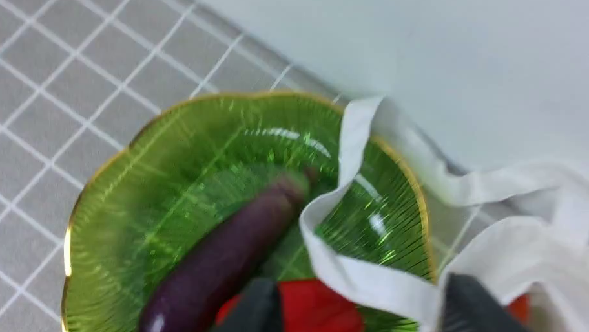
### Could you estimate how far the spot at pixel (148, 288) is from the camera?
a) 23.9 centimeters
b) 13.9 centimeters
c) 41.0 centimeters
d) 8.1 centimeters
c) 41.0 centimeters

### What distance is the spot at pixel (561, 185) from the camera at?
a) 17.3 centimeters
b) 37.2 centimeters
b) 37.2 centimeters

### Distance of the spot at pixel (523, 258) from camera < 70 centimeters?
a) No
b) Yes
b) Yes

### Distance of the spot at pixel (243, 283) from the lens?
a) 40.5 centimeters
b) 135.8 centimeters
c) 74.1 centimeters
a) 40.5 centimeters

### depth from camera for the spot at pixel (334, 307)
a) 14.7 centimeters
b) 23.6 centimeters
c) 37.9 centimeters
c) 37.9 centimeters

